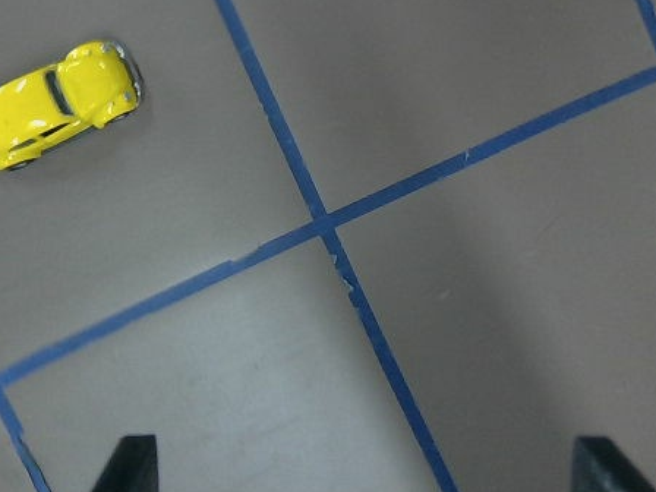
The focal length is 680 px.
The camera sees point (252, 85) at a depth of 42.0 cm.
Seen from the camera, point (264, 302) lies at a depth of 43.7 cm.
Along the camera's viewing axis, point (254, 434) is 44.7 cm out.
